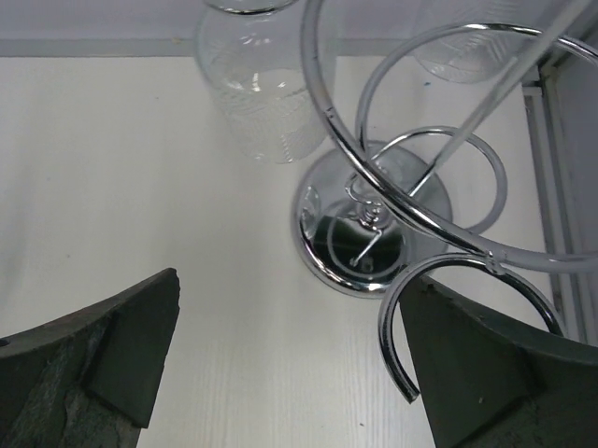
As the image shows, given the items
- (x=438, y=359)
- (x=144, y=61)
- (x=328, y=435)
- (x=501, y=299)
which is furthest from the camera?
(x=144, y=61)

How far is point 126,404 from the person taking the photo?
0.10 metres

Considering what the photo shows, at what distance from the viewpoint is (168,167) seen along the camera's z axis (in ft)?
1.18

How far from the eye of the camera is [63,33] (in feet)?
1.32

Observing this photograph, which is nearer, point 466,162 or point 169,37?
point 466,162

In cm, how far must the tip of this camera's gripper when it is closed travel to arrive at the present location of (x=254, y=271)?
19.0

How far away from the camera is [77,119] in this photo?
0.38 meters

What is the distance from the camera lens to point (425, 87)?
37.5cm

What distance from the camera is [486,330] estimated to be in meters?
0.08

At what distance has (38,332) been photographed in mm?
83

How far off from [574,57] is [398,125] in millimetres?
208

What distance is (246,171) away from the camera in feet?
1.17

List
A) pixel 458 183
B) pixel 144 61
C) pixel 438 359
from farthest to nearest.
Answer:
pixel 144 61
pixel 458 183
pixel 438 359

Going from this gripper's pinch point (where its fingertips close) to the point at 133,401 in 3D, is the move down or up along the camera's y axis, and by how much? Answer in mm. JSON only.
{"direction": "down", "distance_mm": 30}

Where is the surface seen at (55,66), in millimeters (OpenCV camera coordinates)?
(-263, -174, 391)

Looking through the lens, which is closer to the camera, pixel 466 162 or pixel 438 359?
pixel 438 359

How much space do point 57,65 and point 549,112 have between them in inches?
20.98

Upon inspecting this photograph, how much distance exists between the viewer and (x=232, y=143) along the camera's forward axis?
0.36m

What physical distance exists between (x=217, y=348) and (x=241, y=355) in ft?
0.07

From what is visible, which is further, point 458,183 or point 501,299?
point 458,183

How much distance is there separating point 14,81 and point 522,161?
20.95 inches

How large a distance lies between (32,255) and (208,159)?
18.9 cm

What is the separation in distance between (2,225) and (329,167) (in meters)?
0.32

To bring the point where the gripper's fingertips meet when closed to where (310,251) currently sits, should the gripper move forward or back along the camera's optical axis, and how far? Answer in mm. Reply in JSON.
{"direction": "forward", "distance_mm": 186}

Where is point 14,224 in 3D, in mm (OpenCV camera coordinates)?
(-275, -3, 350)

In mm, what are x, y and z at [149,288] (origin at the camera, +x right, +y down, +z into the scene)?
(-48, 20, 117)

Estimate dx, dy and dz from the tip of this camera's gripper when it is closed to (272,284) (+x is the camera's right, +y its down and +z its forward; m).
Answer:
(-0.020, 0.031, 0.182)
